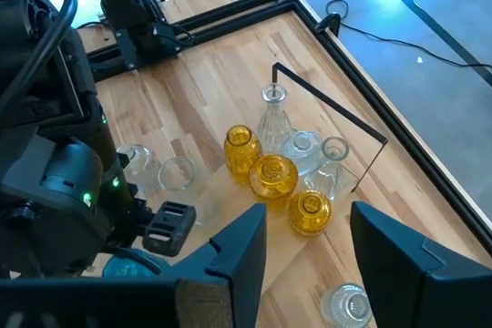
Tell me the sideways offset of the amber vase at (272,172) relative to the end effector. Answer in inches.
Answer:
Left 0.9 inches.
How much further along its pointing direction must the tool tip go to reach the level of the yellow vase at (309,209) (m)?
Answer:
0.252 metres.
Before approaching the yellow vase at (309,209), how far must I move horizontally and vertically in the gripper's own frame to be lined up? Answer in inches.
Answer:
Right 1.0 inches, then down 5.5 inches.
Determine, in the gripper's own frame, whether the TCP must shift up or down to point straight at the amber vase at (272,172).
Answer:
Down.
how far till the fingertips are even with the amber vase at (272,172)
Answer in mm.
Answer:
289 millimetres.
